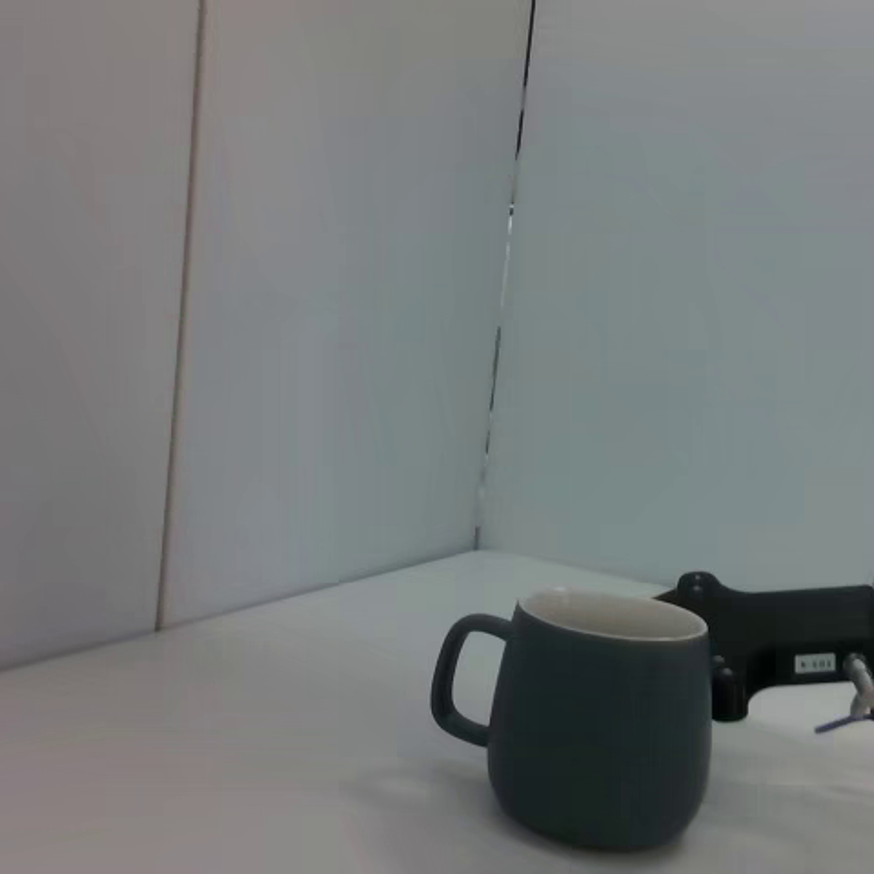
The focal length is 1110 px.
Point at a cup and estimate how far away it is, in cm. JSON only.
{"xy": [594, 736], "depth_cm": 43.9}
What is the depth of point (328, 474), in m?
0.80
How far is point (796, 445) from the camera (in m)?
0.87
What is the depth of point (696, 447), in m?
0.91
